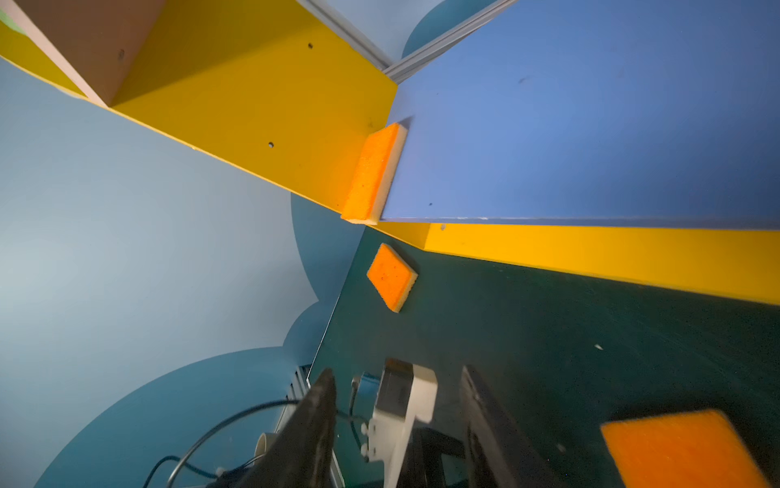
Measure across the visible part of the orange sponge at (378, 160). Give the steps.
True size ≈ 11.9 cm
Edges: (358, 223), (390, 125)
Size in pixels = √((390 − 358)² + (223 − 125)²) = 103 px
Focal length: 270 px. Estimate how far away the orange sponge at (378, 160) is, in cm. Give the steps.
Distance = focal length × true size ÷ size in pixels = 270 × 11.9 ÷ 103 = 31.2 cm
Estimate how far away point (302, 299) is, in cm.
68.5
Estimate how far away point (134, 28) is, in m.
0.228
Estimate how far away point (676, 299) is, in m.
0.211
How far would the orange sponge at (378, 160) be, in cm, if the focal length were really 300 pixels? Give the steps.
Distance = focal length × true size ÷ size in pixels = 300 × 11.9 ÷ 103 = 34.7 cm
